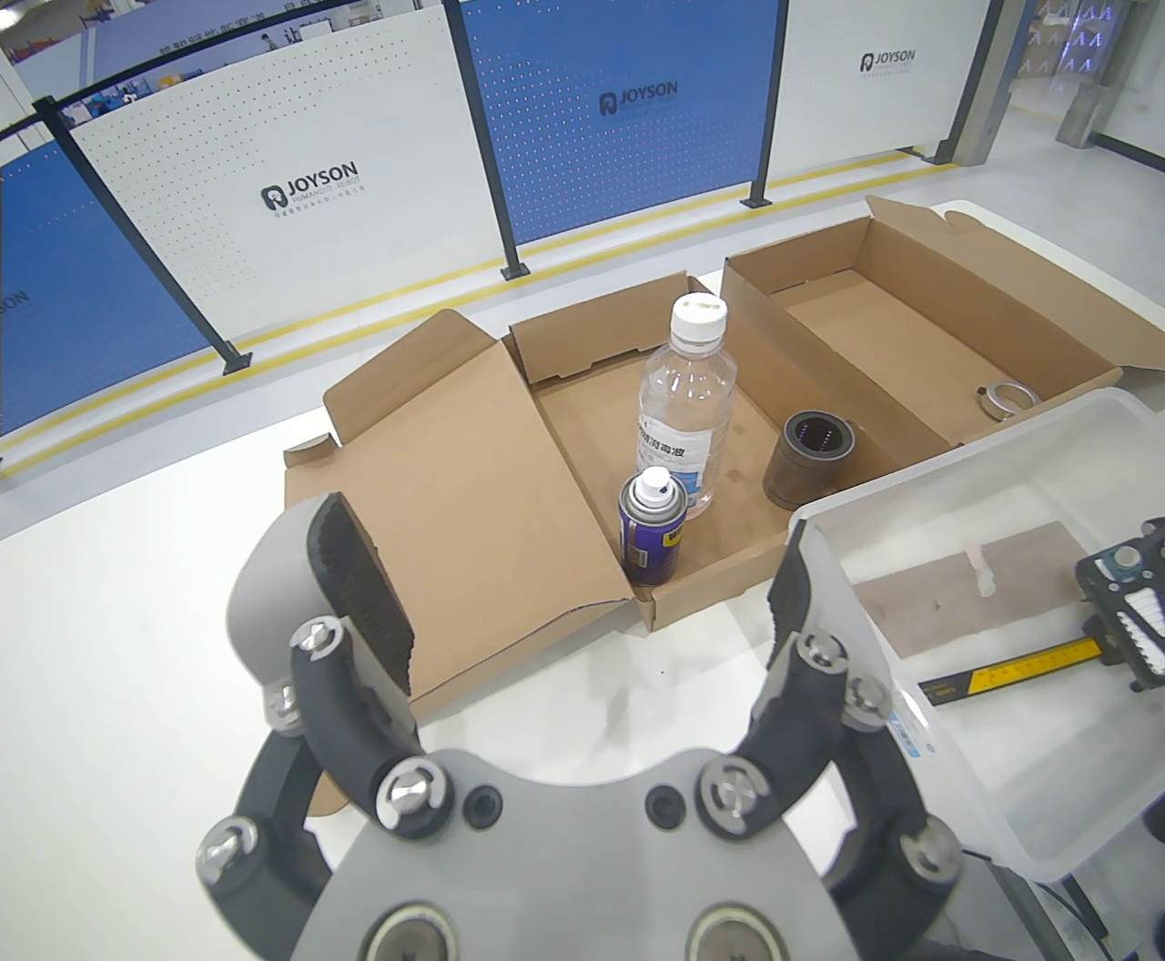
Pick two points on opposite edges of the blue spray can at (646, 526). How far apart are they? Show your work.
Physical size ~ 4.0 cm
Opposite edges: (620, 526), (683, 526)
Apparent size = 683 - 620 = 63 px
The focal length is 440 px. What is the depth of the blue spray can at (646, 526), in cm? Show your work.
Distance from the camera = focal length * physical size / apparent size = 440 * 4.0 / 63 = 27.9 cm
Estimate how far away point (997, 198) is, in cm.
216.4
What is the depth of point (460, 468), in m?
0.38
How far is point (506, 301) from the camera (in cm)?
210.3
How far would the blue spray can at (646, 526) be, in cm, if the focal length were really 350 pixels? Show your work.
Distance from the camera = focal length * physical size / apparent size = 350 * 4.0 / 63 = 22.2 cm
